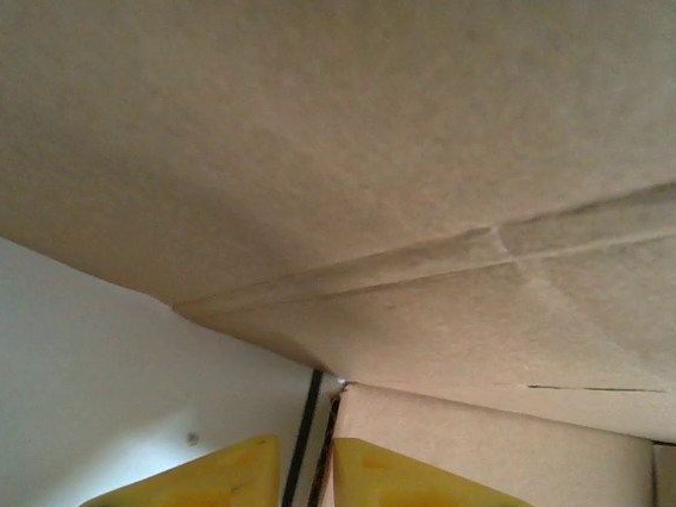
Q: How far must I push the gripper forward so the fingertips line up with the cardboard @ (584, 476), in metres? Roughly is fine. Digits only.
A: 0.10
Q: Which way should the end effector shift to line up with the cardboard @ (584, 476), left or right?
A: right
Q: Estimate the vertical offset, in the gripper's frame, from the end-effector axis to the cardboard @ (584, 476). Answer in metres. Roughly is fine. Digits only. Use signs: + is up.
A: -0.12
